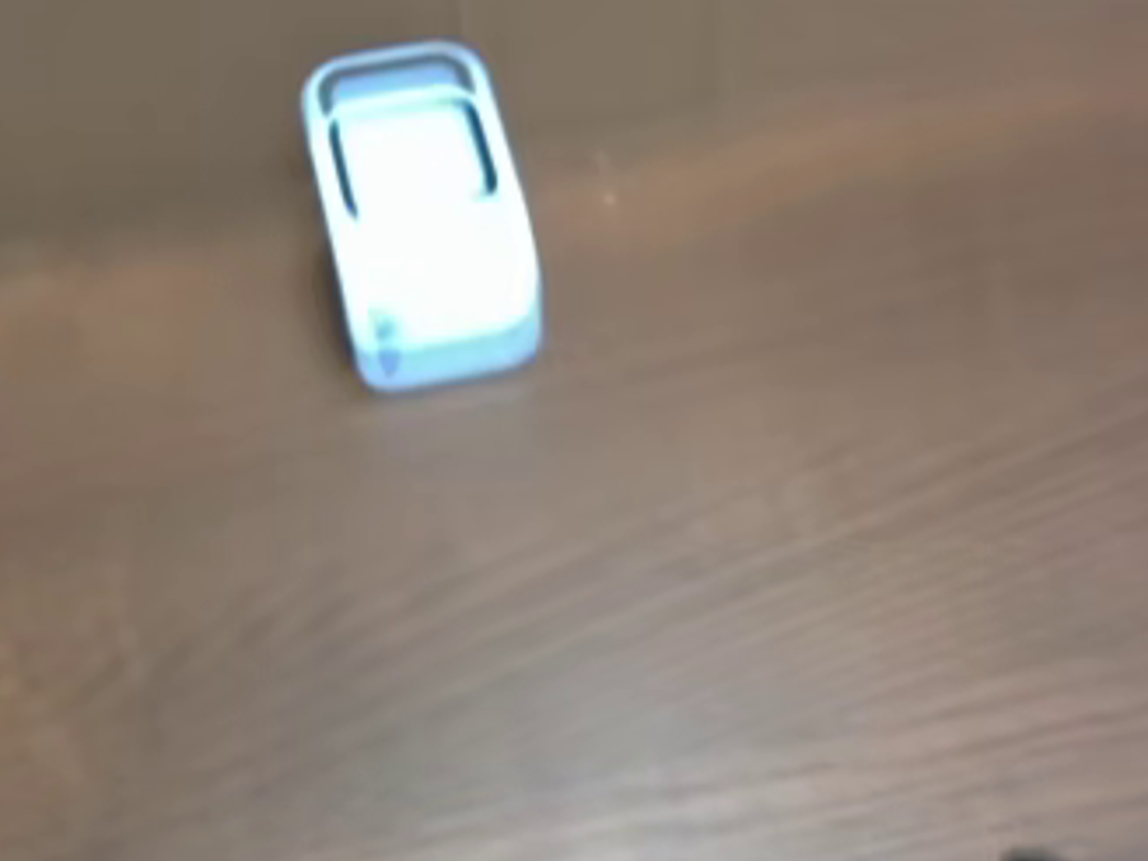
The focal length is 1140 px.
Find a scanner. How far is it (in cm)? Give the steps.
Location: (425, 218)
Edges: (325, 234), (524, 193)
Apparent span = sqrt((524 - 325)**2 + (234 - 193)**2) = 203 px
True span ~ 9.3 cm
Distance = focal length * true span / apparent span = 1140 * 9.3 / 203 = 52.2 cm
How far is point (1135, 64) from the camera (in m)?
0.67
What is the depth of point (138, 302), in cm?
58.9
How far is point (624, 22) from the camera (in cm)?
60.3
